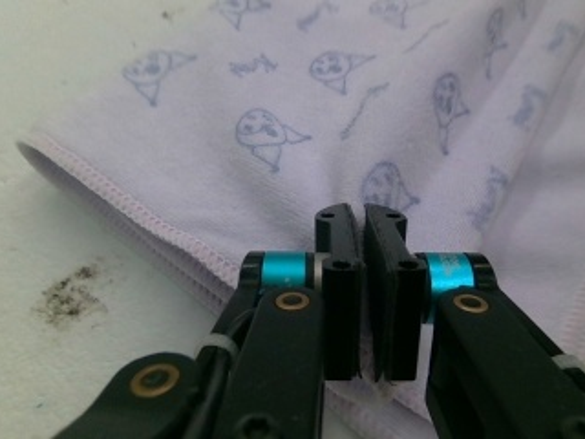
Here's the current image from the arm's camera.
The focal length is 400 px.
Prompt: From the camera, how far is the surface at (220,138)?
Response: 15.5 cm

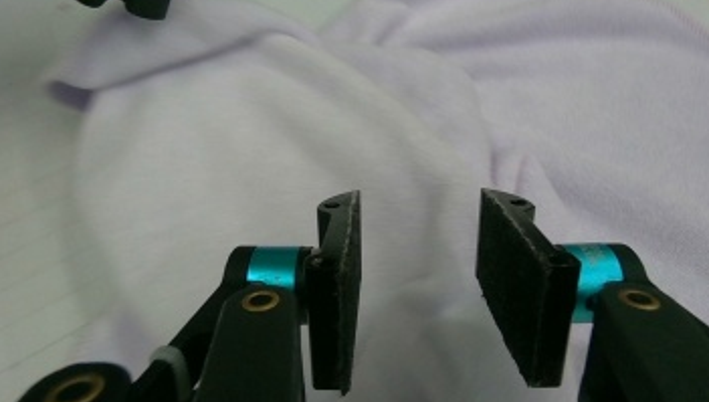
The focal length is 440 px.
Prompt: From the camera, how far is the surface at (552,33)?
Response: 26.4 cm

